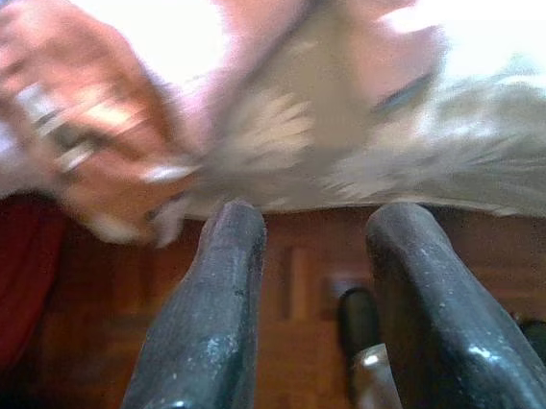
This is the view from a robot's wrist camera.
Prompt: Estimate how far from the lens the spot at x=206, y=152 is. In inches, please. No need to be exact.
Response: 10

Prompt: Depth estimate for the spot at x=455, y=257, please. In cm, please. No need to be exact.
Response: 7

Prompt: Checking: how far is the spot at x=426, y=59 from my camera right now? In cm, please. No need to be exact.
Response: 24

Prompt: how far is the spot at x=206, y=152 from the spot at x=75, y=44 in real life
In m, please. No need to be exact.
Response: 0.10

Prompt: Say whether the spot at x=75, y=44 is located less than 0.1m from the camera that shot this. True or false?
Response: False.

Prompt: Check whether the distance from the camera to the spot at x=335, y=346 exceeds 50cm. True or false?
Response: True.

